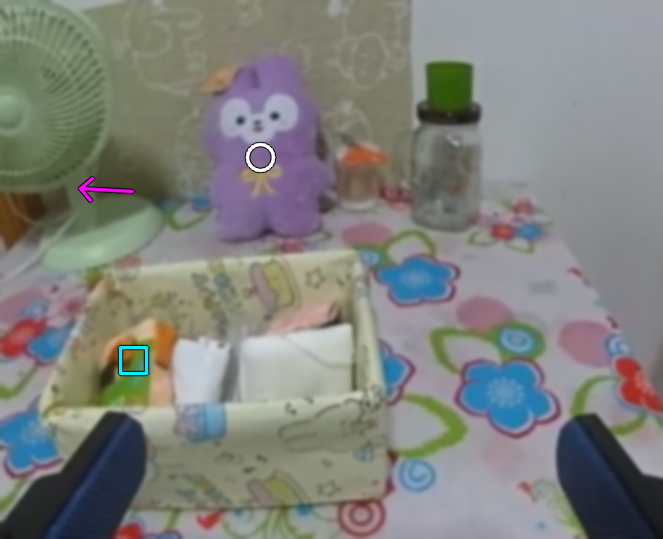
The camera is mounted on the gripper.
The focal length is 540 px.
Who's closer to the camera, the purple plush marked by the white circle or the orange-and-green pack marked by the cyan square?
orange-and-green pack
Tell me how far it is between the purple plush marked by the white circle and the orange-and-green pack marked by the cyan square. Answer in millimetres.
327
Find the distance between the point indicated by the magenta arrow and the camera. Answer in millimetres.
612
